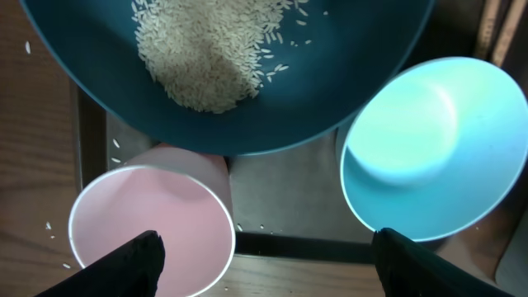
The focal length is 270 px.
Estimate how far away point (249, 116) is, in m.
0.177
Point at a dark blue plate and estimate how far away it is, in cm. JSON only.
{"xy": [200, 132], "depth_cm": 16.2}
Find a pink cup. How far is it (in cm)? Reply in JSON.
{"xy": [183, 216], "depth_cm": 19.4}
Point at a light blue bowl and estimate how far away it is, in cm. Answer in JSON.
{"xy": [433, 148], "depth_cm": 20.8}
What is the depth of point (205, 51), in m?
0.169
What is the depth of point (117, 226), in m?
0.149
